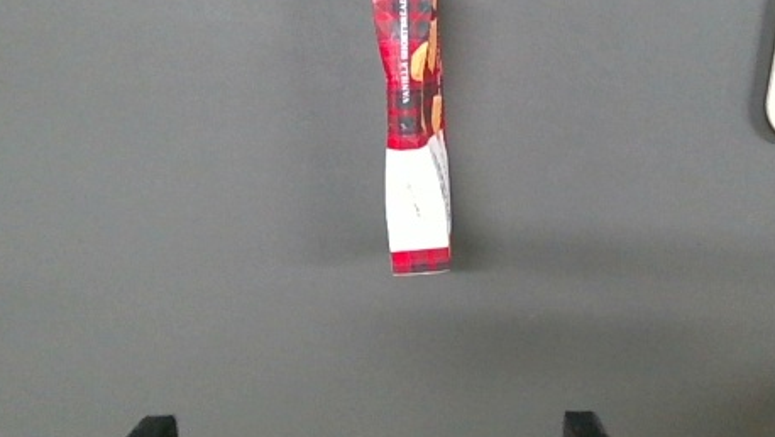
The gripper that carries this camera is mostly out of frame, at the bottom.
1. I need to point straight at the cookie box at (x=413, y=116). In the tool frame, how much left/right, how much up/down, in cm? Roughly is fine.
1 right and 7 up
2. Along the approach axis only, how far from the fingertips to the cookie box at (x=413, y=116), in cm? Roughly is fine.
30
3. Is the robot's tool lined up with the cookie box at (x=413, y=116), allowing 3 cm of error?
Nope
